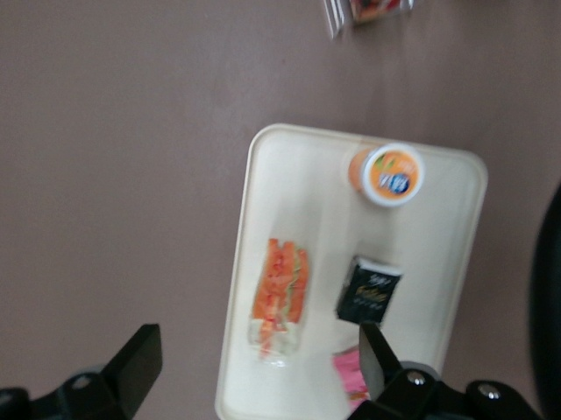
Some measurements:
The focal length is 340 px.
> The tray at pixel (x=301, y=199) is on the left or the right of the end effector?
right
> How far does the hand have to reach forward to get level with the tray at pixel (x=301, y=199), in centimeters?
23.5 cm
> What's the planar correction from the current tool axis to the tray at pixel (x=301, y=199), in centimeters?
right 2.7 cm; up 3.7 cm
